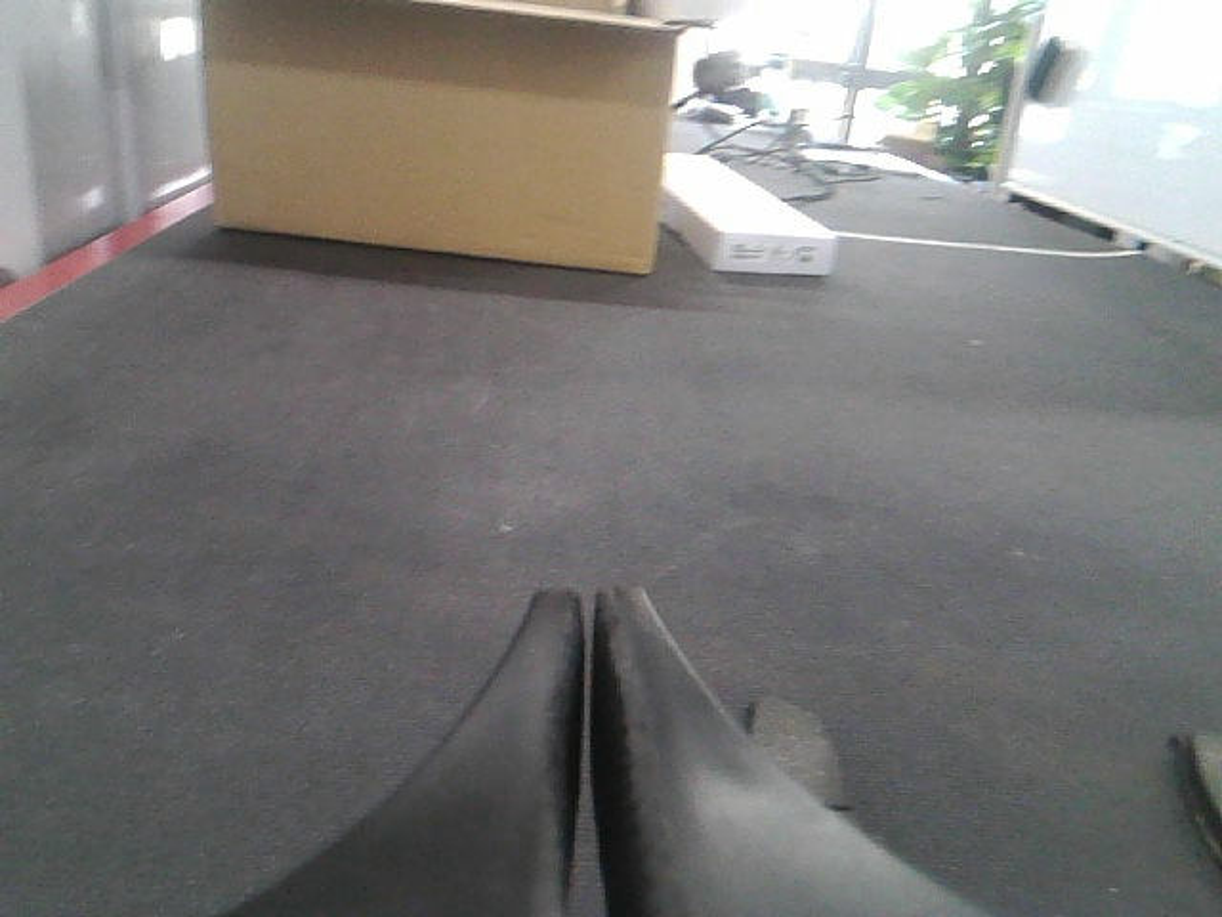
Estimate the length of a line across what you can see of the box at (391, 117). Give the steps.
True span ≈ 44.9 cm
Opposite edges: (208, 98), (664, 147)
Span in pixels = √((664 − 208)² + (147 − 98)²) = 459 px
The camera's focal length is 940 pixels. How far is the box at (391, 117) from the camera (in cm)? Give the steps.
Depth = focal length × true span ÷ span in pixels = 940 × 44.9 ÷ 459 = 92.0 cm
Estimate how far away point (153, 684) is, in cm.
35.6
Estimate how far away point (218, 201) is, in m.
0.966
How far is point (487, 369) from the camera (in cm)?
69.9
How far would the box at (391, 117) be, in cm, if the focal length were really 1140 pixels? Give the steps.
Depth = focal length × true span ÷ span in pixels = 1140 × 44.9 ÷ 459 = 111.5 cm
